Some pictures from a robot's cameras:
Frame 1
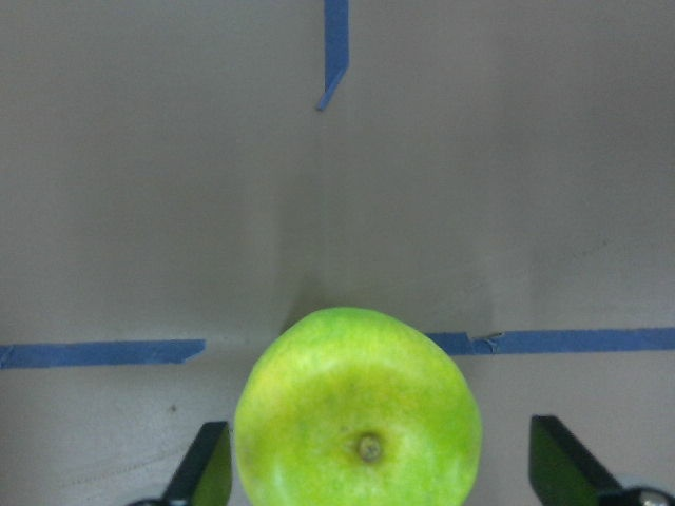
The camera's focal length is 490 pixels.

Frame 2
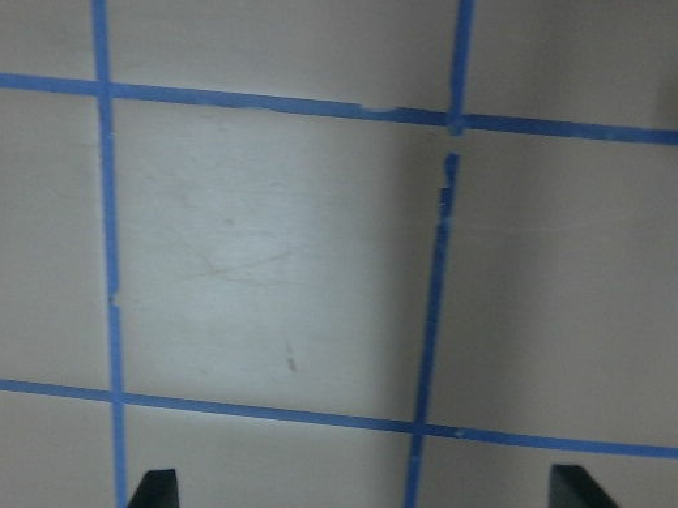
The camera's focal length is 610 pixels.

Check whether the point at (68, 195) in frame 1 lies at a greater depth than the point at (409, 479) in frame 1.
Yes

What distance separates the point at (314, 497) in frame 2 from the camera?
502 millimeters

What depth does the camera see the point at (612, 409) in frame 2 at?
472 millimeters

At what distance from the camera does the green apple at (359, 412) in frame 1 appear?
156 millimeters

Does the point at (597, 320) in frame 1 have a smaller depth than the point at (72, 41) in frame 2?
Yes

